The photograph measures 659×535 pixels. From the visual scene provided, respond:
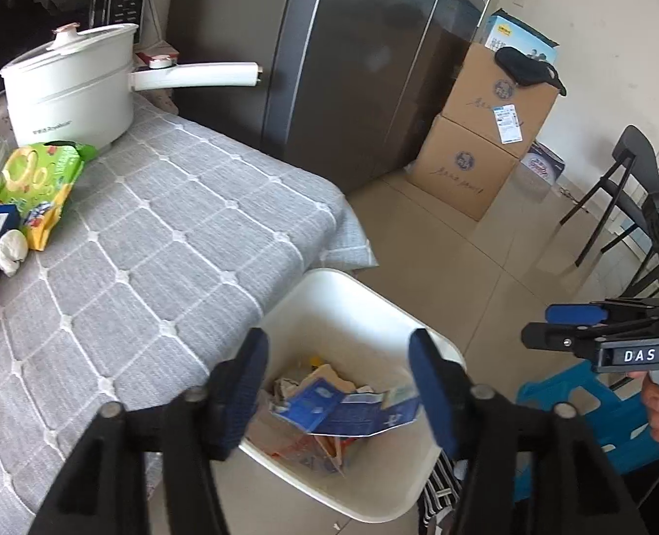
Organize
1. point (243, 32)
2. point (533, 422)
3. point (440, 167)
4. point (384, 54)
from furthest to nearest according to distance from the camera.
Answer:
point (440, 167) → point (384, 54) → point (243, 32) → point (533, 422)

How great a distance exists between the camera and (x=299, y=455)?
39.7 centimetres

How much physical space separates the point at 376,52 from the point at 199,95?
436 millimetres

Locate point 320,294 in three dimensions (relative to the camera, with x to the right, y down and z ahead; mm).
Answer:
(-11, 33, 362)

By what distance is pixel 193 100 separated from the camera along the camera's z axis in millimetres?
634

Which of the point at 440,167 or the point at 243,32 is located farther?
the point at 440,167

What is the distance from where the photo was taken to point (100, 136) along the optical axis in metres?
0.301

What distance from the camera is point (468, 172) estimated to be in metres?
0.944

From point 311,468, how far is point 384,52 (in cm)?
80.9

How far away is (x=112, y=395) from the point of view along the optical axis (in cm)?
16.1

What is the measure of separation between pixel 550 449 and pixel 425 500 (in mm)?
489

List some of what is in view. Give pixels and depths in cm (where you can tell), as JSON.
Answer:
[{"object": "dark grey refrigerator", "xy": [350, 59], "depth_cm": 47.6}, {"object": "white electric pot", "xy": [72, 94]}, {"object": "crumpled white wad", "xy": [12, 251]}, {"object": "green snack bag", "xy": [40, 181]}, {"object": "white plastic bin", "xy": [350, 499]}, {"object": "grey quilted cloth", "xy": [154, 244], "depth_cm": 25.5}]

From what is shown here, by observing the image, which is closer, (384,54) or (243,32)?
(243,32)

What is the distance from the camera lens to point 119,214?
266mm

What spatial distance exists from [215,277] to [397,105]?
0.733 m

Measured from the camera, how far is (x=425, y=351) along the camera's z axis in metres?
0.102

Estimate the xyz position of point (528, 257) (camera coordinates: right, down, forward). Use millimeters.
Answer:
(778, -35, 996)

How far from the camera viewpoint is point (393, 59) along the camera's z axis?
1.881 feet
